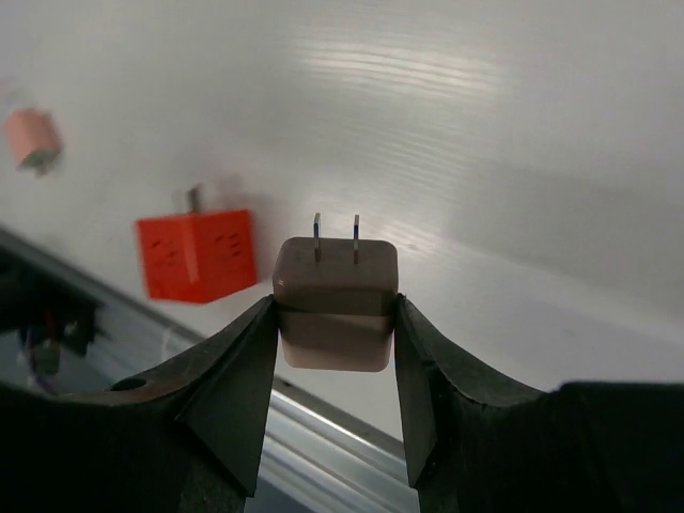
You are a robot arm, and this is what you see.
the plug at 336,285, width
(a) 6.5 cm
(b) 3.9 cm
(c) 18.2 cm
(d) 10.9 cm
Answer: b
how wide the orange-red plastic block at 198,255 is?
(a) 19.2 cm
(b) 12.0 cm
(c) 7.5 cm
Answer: c
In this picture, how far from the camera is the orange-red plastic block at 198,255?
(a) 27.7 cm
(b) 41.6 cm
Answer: a
